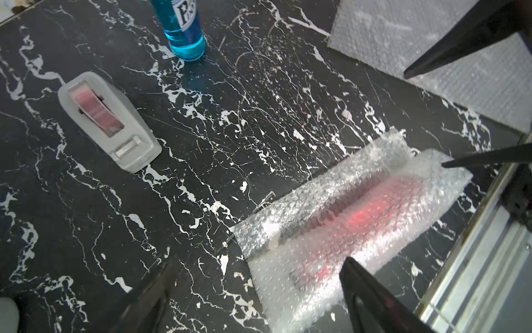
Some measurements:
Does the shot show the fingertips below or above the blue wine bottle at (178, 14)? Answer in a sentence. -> In the shot, the fingertips are below the blue wine bottle at (178, 14).
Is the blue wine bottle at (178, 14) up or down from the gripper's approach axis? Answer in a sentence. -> To aim directly at the blue wine bottle at (178, 14), the end effector must shift, in its own frame, up.
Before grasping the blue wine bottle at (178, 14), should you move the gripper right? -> no
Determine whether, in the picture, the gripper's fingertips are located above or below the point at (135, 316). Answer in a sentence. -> In the picture, the gripper's fingertips are above the point at (135, 316).
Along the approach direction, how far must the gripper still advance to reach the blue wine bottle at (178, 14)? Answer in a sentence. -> The blue wine bottle at (178, 14) lies ahead of the gripper tips, along the gripper axis, by 8.1in.
